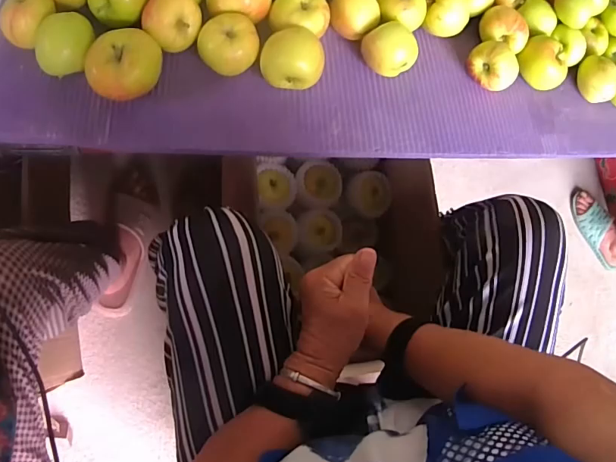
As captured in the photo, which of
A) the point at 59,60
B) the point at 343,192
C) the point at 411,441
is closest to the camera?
the point at 411,441

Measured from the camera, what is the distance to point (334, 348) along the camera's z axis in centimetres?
37.9

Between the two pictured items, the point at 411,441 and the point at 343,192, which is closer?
the point at 411,441

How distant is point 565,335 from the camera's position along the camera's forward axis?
0.998 meters

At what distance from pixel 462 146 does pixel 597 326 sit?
833mm

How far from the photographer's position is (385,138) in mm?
483

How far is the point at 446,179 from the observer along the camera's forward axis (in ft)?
3.436

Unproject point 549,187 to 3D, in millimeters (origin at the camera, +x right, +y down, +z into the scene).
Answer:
(609, -90, 1064)

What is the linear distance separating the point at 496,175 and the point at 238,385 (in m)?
0.906

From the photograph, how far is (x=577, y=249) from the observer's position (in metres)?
1.029

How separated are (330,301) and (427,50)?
323mm

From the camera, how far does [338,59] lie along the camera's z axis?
0.489 meters

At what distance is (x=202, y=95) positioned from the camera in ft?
1.447

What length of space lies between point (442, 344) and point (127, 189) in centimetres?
62.6

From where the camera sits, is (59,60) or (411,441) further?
(59,60)

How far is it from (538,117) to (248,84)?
0.375 metres

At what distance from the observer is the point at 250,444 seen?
0.345 meters

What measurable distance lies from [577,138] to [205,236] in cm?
50.1

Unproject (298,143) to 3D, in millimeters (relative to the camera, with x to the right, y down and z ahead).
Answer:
(-10, -88, 461)

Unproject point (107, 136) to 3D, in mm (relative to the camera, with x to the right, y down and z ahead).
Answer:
(-192, -85, 410)

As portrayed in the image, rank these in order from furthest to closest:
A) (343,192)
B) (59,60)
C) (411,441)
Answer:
(343,192) → (59,60) → (411,441)

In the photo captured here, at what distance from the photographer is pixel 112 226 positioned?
0.737 meters
